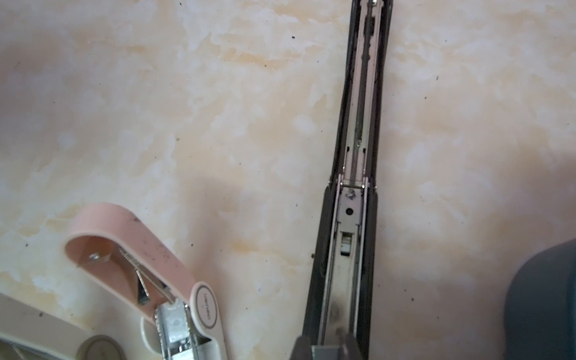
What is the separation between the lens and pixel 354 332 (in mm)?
116

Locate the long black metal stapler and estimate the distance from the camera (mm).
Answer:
[356,249], 124 mm

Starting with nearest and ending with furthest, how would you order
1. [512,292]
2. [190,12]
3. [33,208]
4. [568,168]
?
[512,292]
[568,168]
[33,208]
[190,12]

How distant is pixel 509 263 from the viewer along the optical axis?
0.13 metres

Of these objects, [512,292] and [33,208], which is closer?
[512,292]

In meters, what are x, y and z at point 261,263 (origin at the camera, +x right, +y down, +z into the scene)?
(-0.015, 0.046, 0.157)

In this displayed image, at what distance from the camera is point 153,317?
0.14m

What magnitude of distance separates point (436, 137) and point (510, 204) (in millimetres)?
57

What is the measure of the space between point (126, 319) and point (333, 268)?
12.5cm

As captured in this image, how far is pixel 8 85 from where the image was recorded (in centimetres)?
25.2

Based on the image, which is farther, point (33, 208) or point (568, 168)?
point (33, 208)

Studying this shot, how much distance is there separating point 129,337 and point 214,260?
2.31 inches

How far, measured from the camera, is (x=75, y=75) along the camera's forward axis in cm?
24.3

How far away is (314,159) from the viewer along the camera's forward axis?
17.5cm

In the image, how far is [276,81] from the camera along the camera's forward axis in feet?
0.67

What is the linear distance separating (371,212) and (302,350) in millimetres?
72

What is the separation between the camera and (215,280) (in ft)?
0.52

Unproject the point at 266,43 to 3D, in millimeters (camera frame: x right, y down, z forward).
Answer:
(-15, -99, 219)
